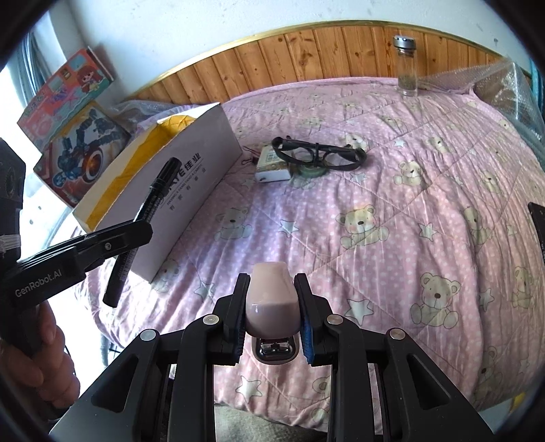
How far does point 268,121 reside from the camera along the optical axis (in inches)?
18.83

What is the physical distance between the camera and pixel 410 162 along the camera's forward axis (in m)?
0.27

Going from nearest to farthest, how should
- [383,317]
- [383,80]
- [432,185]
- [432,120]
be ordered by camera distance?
1. [383,317]
2. [432,185]
3. [432,120]
4. [383,80]

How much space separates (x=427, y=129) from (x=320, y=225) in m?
0.33

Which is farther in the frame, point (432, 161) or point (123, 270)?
point (432, 161)

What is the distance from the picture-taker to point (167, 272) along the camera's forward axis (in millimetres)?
278

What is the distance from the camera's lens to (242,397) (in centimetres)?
15.2

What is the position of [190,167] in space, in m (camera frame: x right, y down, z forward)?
(-0.124, -0.091, 0.302)

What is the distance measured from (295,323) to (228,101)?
83.2cm

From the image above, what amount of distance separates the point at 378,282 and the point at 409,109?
0.45 metres

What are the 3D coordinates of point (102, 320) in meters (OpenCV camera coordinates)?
(-0.294, 0.168, 0.252)

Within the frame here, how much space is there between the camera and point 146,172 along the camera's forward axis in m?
0.24

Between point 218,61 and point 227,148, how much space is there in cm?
51.0

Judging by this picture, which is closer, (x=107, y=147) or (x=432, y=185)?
(x=432, y=185)

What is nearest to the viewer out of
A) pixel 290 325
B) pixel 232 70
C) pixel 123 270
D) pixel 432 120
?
pixel 290 325

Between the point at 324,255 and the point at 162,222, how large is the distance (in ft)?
0.74

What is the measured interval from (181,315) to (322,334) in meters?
0.21

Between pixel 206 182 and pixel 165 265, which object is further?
pixel 206 182

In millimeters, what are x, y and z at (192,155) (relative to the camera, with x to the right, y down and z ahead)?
(-121, -110, 302)

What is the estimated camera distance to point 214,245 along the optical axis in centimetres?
28.0

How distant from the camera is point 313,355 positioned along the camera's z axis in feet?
0.21

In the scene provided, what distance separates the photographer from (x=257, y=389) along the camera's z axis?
15.4 cm

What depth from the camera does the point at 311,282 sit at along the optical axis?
0.21m
